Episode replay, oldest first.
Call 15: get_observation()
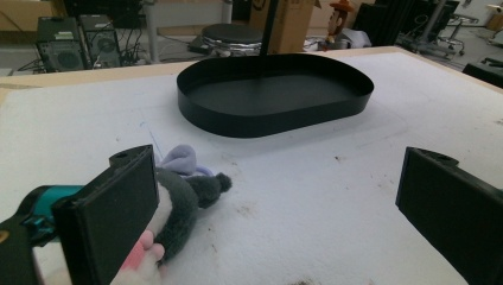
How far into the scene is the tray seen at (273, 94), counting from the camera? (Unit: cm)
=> Approximately 38.2 cm.
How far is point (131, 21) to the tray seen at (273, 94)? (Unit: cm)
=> Approximately 224.0 cm.
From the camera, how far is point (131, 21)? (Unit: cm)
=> Approximately 213.7 cm.
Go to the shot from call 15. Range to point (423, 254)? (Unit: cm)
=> Approximately 20.4 cm.
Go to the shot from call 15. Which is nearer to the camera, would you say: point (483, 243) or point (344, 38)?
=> Point (483, 243).
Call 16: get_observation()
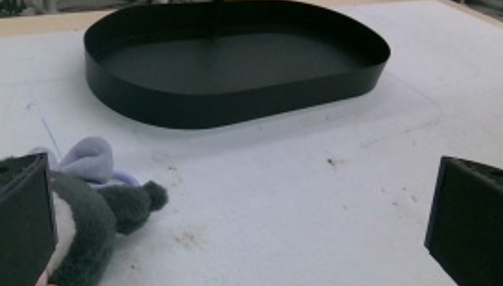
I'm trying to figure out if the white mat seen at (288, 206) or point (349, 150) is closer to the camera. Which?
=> The white mat seen at (288, 206).
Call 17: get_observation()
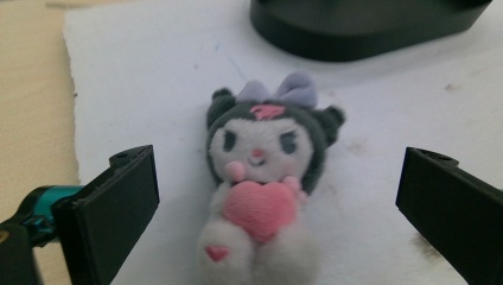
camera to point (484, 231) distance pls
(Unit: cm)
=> Approximately 6.5 cm.
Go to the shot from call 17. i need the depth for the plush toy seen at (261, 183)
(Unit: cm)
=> Approximately 12.0 cm.
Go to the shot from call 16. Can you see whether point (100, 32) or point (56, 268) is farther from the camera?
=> Point (100, 32).
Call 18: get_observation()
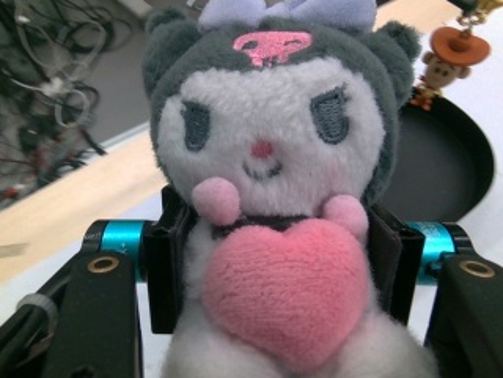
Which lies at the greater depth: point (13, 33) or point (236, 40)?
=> Point (13, 33).
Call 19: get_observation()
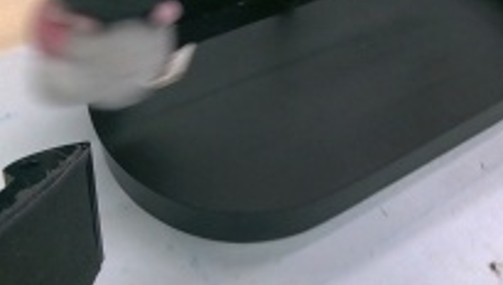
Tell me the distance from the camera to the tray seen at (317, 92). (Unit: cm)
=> Approximately 30.3 cm.
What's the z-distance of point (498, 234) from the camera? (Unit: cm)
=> Approximately 25.7 cm.
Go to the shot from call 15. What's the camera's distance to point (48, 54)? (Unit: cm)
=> Approximately 114.1 cm.
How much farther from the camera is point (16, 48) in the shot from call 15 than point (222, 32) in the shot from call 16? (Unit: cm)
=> 136.8 cm.
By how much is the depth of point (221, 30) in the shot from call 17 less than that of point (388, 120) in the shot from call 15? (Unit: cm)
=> 10.4 cm.
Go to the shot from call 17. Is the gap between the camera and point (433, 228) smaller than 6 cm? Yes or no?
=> No.
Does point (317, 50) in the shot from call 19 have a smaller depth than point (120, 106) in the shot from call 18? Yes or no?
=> Yes.
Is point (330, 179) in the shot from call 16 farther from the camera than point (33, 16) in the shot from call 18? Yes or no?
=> No.
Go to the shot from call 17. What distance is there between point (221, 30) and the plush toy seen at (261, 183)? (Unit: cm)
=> Approximately 20.3 cm.
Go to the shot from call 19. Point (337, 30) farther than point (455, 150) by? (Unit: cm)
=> Approximately 4.7 cm.
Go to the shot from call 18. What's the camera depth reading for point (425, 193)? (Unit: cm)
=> Approximately 33.7 cm.
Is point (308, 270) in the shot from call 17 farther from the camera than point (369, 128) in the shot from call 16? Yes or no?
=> No.
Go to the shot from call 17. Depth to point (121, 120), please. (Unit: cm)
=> Approximately 19.1 cm.
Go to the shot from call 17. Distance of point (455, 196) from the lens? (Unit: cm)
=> Approximately 7.3 cm.
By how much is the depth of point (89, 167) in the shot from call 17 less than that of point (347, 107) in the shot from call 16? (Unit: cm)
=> 19.6 cm.
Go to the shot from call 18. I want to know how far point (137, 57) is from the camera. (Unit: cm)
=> Approximately 130.5 cm.
